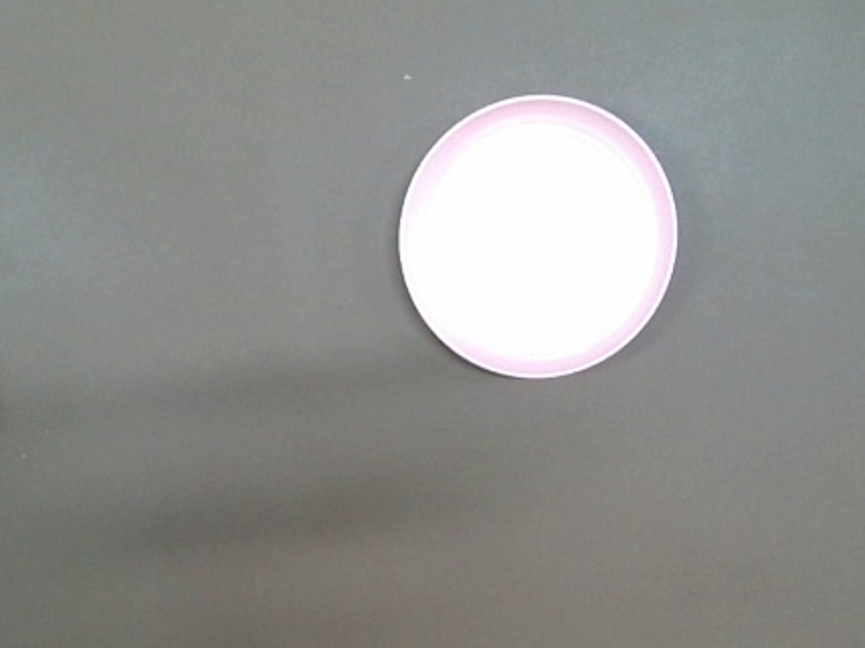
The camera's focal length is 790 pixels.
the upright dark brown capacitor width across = No upright dark brown capacitor visible
breadth of the empty pink plate = 19.8 cm
